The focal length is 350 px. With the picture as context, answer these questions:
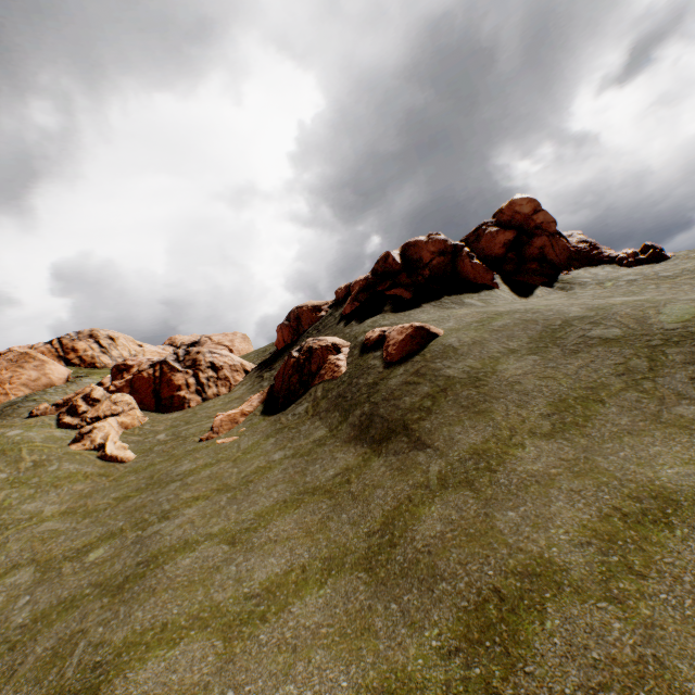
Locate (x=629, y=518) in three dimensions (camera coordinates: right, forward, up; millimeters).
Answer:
(5309, 6547, -3222)

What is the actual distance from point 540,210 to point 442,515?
30504 millimetres

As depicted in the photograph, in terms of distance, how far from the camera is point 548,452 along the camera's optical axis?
347 inches

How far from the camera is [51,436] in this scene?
21281 millimetres

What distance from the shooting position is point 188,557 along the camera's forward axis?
9484 mm

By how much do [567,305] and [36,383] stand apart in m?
42.0

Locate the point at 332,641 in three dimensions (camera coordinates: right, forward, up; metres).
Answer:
(-0.26, 6.26, -5.29)

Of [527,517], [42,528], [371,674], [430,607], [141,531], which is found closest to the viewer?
[371,674]

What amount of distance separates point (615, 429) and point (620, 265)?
24722 millimetres

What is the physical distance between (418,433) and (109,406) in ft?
77.9

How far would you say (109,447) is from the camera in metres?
20.1

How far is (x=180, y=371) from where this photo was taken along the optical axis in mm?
30906

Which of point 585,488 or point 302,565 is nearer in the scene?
point 585,488

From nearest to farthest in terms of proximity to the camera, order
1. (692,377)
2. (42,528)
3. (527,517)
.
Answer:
(527,517) < (692,377) < (42,528)

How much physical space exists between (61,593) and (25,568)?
119 inches

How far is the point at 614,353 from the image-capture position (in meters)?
12.0

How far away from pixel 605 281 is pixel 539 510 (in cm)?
2256

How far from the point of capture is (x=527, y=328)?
49.7 feet

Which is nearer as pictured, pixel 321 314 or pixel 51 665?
pixel 51 665

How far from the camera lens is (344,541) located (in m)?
8.55

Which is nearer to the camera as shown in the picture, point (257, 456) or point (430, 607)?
point (430, 607)

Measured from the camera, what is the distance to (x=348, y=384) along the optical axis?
56.1ft

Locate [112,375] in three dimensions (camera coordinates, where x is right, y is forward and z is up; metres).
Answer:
(-22.26, 32.91, -2.62)
